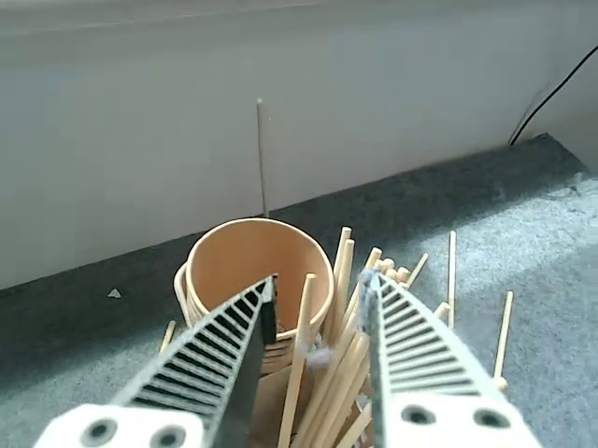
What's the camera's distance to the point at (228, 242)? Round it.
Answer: 24 cm
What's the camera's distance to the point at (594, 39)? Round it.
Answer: 54 cm
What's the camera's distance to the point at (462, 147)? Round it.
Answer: 58 cm
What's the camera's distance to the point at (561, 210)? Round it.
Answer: 53 cm
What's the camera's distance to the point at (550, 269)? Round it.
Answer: 47 cm
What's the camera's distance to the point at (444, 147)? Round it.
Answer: 56 cm
